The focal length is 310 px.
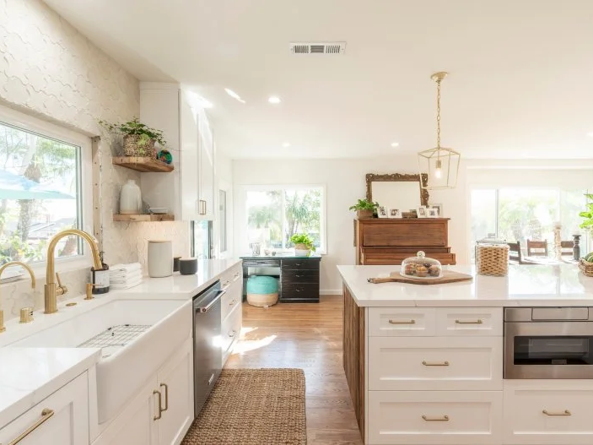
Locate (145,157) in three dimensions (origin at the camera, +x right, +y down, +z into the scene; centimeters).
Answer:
(-105, -45, 219)

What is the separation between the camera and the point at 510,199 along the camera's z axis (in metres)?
5.95

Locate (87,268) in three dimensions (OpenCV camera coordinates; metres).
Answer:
(-1.30, 0.29, 1.95)

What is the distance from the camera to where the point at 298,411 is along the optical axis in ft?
7.03

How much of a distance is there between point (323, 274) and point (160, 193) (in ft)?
11.6

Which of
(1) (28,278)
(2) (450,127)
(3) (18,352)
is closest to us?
(3) (18,352)

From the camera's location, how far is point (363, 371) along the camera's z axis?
171 centimetres

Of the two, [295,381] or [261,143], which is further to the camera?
[261,143]

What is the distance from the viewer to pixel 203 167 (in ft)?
9.85

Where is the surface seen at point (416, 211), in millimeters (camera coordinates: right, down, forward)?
(1870, -170, 4810)

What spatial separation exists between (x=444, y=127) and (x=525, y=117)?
0.81 metres

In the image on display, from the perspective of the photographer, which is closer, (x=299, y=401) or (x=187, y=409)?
(x=187, y=409)

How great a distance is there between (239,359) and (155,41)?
2636 mm

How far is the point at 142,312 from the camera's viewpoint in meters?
1.85

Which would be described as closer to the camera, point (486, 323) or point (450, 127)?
point (486, 323)

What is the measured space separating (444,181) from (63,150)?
227 inches

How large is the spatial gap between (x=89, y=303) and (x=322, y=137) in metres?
3.27

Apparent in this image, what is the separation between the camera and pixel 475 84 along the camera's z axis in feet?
8.32

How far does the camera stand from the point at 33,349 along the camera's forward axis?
1076 millimetres

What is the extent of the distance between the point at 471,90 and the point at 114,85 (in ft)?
9.35

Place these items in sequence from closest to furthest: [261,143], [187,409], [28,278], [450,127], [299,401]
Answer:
[28,278]
[187,409]
[299,401]
[450,127]
[261,143]

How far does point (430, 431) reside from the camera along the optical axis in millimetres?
1648

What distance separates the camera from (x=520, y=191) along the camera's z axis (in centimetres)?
595
